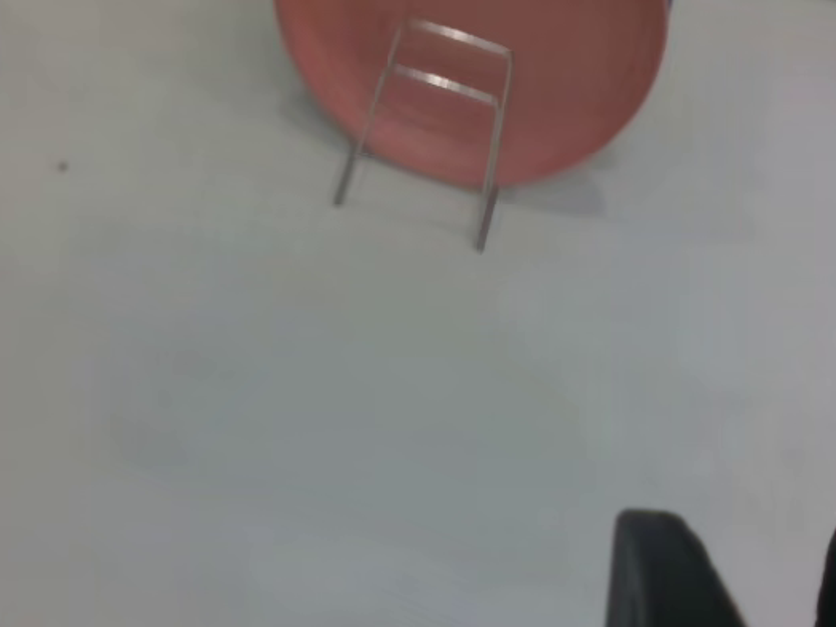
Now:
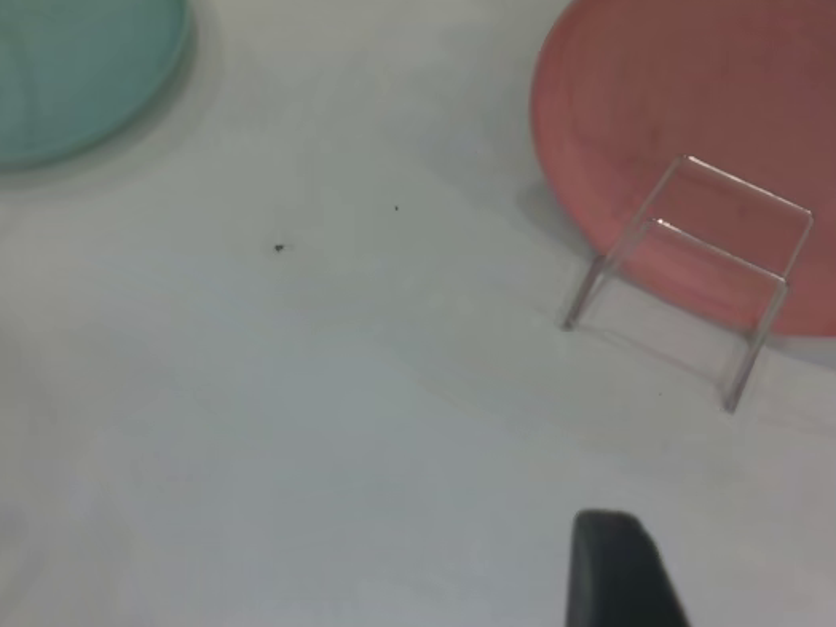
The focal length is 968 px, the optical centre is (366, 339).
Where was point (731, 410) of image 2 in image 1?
[480, 250]
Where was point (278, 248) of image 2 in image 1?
[59, 167]
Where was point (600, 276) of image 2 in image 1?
[359, 158]
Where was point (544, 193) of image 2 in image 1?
[300, 101]
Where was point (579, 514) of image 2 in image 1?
[370, 345]
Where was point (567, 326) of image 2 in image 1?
[336, 203]
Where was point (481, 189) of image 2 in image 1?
[244, 102]
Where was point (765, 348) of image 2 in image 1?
[499, 202]
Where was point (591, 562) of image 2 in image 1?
on the gripper
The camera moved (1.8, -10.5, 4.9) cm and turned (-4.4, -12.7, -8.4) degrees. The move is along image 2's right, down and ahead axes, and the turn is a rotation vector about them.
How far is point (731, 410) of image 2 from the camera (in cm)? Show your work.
Same point in image 1: (480, 250)
Lens distortion: small
Corrected for the turn = (480, 250) rotated by (4.4, 12.7, 8.4) degrees = (727, 203)
Disparity in y = 203 - 410 = -207 px
Pixels from centre = 203 - 339 = -136 px
Depth = (focal length * move down - pixels from centre * move ahead) / disparity = (968 * (-10.5) - (-136) * 4.9) / (-207) = (-10164 - (-666.4)) / (-207) = -9497.6 / (-207) = 45.9 cm
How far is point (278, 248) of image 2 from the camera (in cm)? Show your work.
Same point in image 1: (59, 167)
Lens distortion: small
Corrected for the turn = (59, 167) rotated by (4.4, 12.7, 8.4) degrees = (312, 71)
Disparity in y = 71 - 248 = -177 px
Pixels from centre = 71 - 339 = -268 px
Depth = (focal length * move down - pixels from centre * move ahead) / disparity = (968 * (-10.5) - (-268) * 4.9) / (-177) = (-10164 - (-1313.2)) / (-177) = -8850.8 / (-177) = 50.0 cm
